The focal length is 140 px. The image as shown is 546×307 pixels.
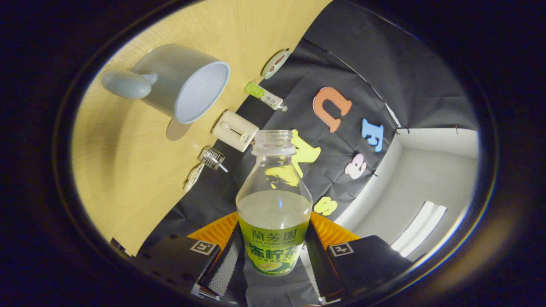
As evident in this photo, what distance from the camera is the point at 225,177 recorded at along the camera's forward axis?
0.84 metres

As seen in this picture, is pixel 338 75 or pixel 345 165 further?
pixel 345 165

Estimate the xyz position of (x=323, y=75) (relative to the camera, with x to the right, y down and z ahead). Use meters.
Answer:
(0.323, -0.638, 0.742)

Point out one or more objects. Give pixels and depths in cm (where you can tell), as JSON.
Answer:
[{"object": "round coaster", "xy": [275, 64]}, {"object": "ceiling light", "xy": [420, 228]}, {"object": "light blue cup", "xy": [183, 83]}, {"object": "cream box", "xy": [235, 130], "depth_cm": 49.4}, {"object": "green-capped tube", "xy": [264, 96], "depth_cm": 51.0}, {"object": "wooden table", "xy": [128, 170]}]

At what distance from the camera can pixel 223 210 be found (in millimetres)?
908

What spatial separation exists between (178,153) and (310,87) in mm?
838

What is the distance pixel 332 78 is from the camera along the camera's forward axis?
75.8cm

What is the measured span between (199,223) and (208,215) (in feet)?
0.42

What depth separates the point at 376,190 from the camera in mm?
1220

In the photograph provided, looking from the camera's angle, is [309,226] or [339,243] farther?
[309,226]

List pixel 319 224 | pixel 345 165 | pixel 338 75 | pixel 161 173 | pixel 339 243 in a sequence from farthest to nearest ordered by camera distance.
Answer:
pixel 345 165 → pixel 338 75 → pixel 161 173 → pixel 319 224 → pixel 339 243

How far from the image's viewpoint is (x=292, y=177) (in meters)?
0.10

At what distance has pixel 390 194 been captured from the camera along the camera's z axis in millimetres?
1084

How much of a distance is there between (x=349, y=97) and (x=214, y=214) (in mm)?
1449

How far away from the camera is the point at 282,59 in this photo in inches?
20.79

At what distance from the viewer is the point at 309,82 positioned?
74.8 centimetres

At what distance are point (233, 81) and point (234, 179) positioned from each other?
668 mm

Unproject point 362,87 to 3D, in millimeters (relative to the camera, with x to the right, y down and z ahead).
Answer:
(696, -642, 815)
